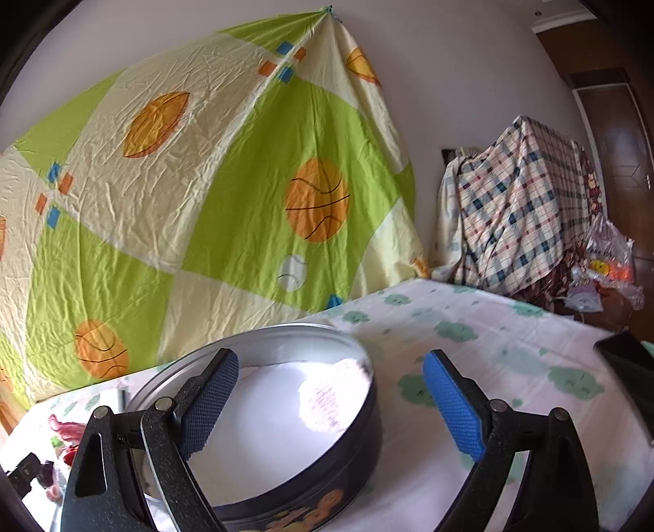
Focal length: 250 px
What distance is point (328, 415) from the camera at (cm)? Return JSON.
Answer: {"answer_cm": 19.4}
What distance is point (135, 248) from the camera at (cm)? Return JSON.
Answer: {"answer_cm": 34.8}
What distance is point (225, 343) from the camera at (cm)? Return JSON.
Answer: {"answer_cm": 32.3}
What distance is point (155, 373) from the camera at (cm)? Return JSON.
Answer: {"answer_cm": 38.9}
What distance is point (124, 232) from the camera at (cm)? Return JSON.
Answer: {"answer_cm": 33.3}
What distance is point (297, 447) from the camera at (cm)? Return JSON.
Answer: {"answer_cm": 19.1}
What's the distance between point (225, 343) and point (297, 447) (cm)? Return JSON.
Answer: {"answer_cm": 18.7}
